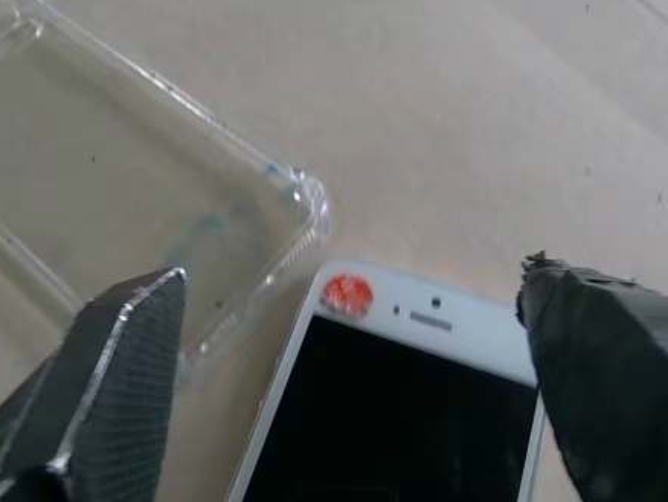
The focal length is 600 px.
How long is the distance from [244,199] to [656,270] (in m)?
0.103

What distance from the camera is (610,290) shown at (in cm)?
8.1

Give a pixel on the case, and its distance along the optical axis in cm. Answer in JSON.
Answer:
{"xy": [90, 151], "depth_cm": 16.0}

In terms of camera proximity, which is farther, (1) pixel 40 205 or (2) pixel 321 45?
(2) pixel 321 45

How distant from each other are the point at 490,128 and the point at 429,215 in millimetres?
34

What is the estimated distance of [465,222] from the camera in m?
0.155

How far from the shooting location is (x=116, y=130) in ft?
0.536

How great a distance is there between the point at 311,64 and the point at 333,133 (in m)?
0.025

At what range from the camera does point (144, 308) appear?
0.080 metres

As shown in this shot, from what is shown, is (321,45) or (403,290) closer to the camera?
(403,290)

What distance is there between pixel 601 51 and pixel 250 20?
0.106 m

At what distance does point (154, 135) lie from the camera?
163mm

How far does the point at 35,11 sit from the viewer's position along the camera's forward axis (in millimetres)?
182

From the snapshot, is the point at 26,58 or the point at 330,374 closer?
the point at 330,374

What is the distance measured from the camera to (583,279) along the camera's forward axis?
0.088m

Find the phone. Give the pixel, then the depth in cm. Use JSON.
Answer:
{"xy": [394, 467], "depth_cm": 12.6}

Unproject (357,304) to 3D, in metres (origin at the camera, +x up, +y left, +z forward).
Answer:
(-0.012, -0.005, 0.140)

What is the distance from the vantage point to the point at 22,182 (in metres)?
0.155

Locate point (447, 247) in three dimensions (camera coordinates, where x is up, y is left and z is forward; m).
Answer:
(0.001, -0.028, 0.152)
